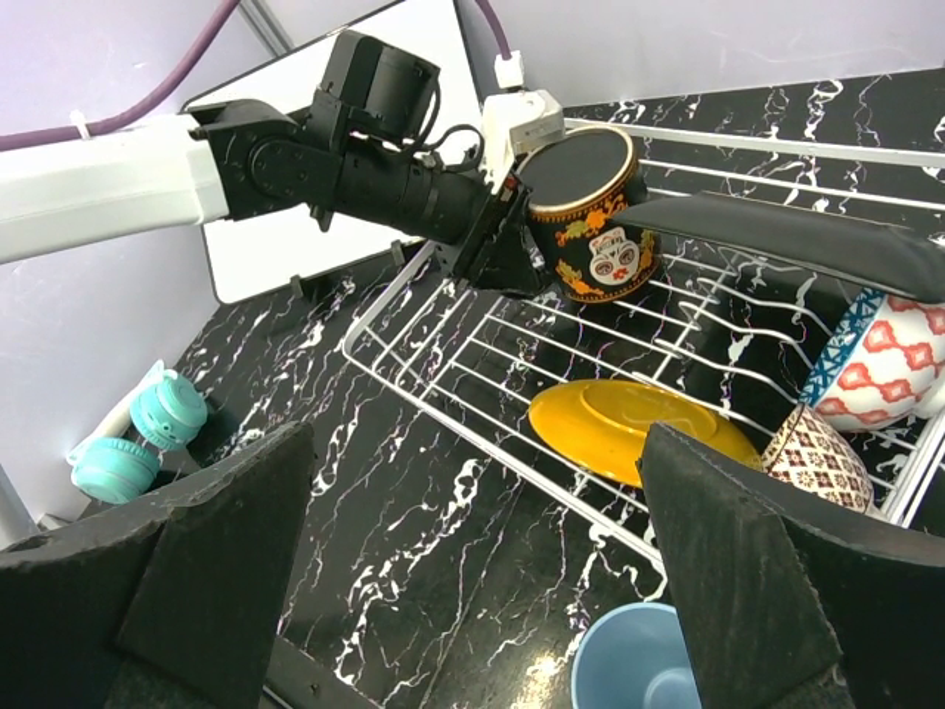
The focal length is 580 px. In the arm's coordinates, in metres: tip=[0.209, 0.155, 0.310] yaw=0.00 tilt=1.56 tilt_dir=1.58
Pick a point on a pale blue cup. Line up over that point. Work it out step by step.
Pale blue cup: at (635, 669)
Going straight down, the gripper lands at: (649, 632)
Gap right in the picture: about -0.016 m
Gap up in the picture: about -0.010 m
Picture right, in the arm's axes = (cos(yaw), sin(yaw)) = (cos(0.00), sin(0.00)) = (1.000, 0.000)
Picture up, in the arm's axes = (-sin(yaw), cos(yaw)) = (0.000, 1.000)
Move = gap right * picture right + gap up * picture up = -0.016 * (1.000, 0.000) + (-0.010) * (0.000, 1.000) = (-0.016, -0.010) m
Goal = tip + move = (0.209, 0.155) + (-0.016, -0.010) = (0.193, 0.145) m
Length of the move = sqrt((-0.016)^2 + (-0.010)^2) = 0.019 m
Lined up before moving (within 0.02 m)? 0.019 < 0.02, so yes
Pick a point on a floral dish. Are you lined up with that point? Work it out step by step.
Floral dish: at (812, 460)
Going straight down, the gripper lands at: (649, 632)
Gap right in the picture: about 0.098 m
Gap up in the picture: about 0.058 m
Picture right, in the arm's axes = (cos(yaw), sin(yaw)) = (cos(0.00), sin(0.00)) = (1.000, 0.000)
Picture up, in the arm's axes = (-sin(yaw), cos(yaw)) = (0.000, 1.000)
Move = gap right * picture right + gap up * picture up = 0.098 * (1.000, 0.000) + 0.058 * (0.000, 1.000) = (0.098, 0.058) m
Goal = tip + move = (0.209, 0.155) + (0.098, 0.058) = (0.307, 0.213) m
Length of the move = sqrt(0.098^2 + 0.058^2) = 0.114 m
Lined up (within 0.02 m)? 0.114 >= 0.02, so no
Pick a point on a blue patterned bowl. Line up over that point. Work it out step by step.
Blue patterned bowl: at (886, 356)
Going straight down, the gripper lands at: (649, 632)
Gap right in the picture: about 0.149 m
Gap up in the picture: about 0.107 m
Picture right, in the arm's axes = (cos(yaw), sin(yaw)) = (cos(0.00), sin(0.00)) = (1.000, 0.000)
Picture up, in the arm's axes = (-sin(yaw), cos(yaw)) = (0.000, 1.000)
Move = gap right * picture right + gap up * picture up = 0.149 * (1.000, 0.000) + 0.107 * (0.000, 1.000) = (0.149, 0.107) m
Goal = tip + move = (0.209, 0.155) + (0.149, 0.107) = (0.358, 0.262) m
Length of the move = sqrt(0.149^2 + 0.107^2) = 0.183 m
Lined up before moving (within 0.02 m)? 0.183 >= 0.02, so no
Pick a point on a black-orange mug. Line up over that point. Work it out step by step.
Black-orange mug: at (591, 214)
Going straight down, the gripper lands at: (649, 632)
Gap right in the picture: about 0.019 m (measured in the arm's xy plane; from this camera angle, the point appears left of the landing spot)
Gap up in the picture: about 0.281 m
Picture right, in the arm's axes = (cos(yaw), sin(yaw)) = (cos(0.00), sin(0.00)) = (1.000, 0.000)
Picture up, in the arm's axes = (-sin(yaw), cos(yaw)) = (0.000, 1.000)
Move = gap right * picture right + gap up * picture up = 0.019 * (1.000, 0.000) + 0.281 * (0.000, 1.000) = (0.019, 0.281) m
Goal = tip + move = (0.209, 0.155) + (0.019, 0.281) = (0.228, 0.436) m
Length of the move = sqrt(0.019^2 + 0.281^2) = 0.282 m
Lined up before moving (within 0.02 m)? 0.282 >= 0.02, so no
